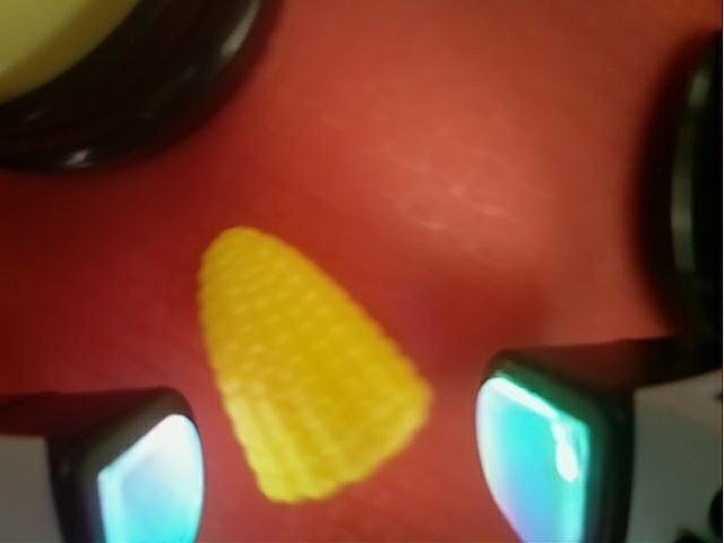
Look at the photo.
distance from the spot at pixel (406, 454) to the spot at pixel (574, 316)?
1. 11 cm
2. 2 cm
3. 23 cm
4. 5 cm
4.

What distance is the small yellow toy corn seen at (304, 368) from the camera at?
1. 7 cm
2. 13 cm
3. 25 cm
1.

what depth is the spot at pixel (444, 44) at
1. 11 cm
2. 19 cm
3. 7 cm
3.

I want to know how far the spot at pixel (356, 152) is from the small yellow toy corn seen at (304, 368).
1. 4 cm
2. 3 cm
1.

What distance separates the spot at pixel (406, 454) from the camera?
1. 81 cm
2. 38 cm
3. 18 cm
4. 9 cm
4.

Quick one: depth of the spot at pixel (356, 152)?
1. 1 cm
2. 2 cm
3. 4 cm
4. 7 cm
4.

